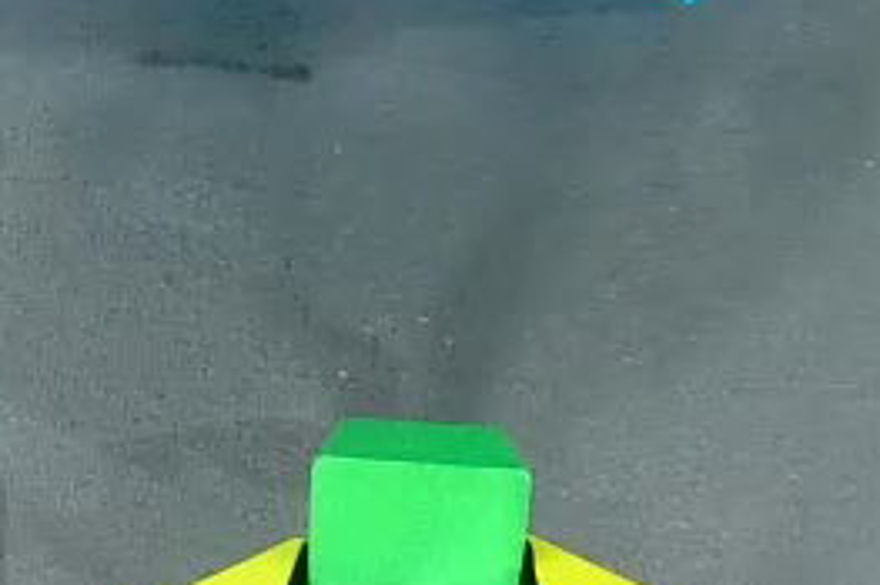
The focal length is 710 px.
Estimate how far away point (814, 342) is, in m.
0.136
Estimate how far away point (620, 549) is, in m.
0.134
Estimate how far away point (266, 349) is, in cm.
13.4
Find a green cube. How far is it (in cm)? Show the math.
Position in the image: (419, 506)
Edges: (309, 531), (522, 543)
Apparent size = sqrt((522 - 309)^2 + (543 - 531)^2) = 213 px
Actual size: about 3.1 cm
Distance from the camera = focal length * actual size / apparent size = 710 * 3.1 / 213 = 10.3 cm
